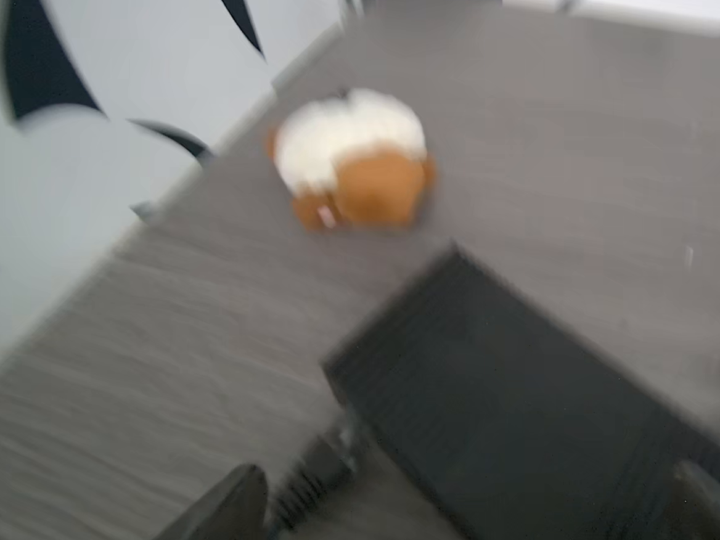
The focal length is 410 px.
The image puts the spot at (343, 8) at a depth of 0.454 meters.
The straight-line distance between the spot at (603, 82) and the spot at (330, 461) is 0.291 meters.
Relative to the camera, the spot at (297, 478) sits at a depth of 0.139 meters.
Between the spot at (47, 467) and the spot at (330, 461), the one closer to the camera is the spot at (330, 461).
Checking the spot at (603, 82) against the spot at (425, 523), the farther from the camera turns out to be the spot at (603, 82).
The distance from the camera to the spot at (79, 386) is 0.193 meters.
